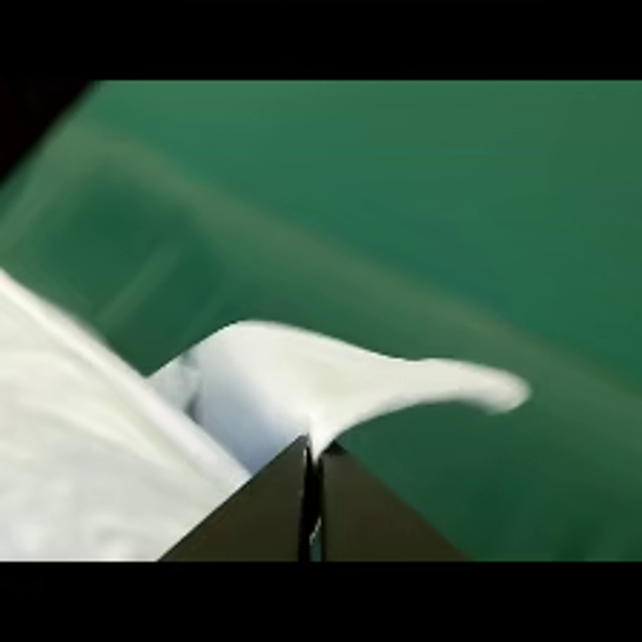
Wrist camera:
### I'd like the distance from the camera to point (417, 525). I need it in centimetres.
11.6 centimetres

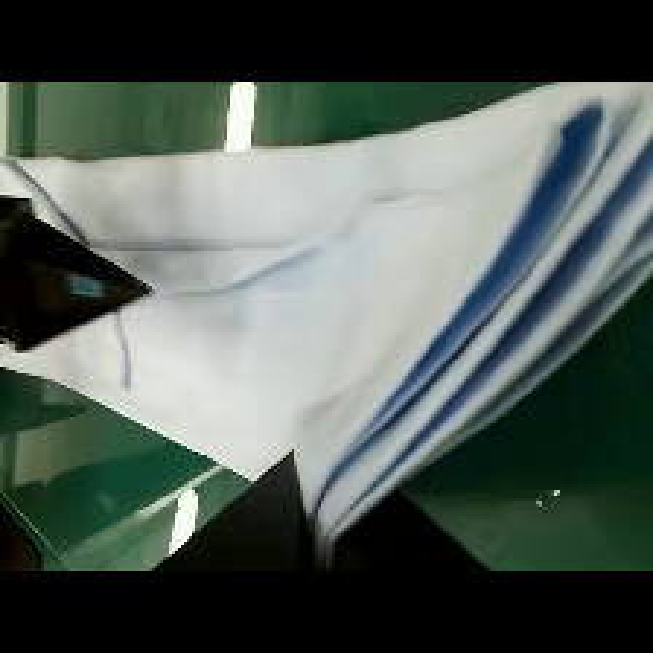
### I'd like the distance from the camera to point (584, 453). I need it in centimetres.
27.2 centimetres

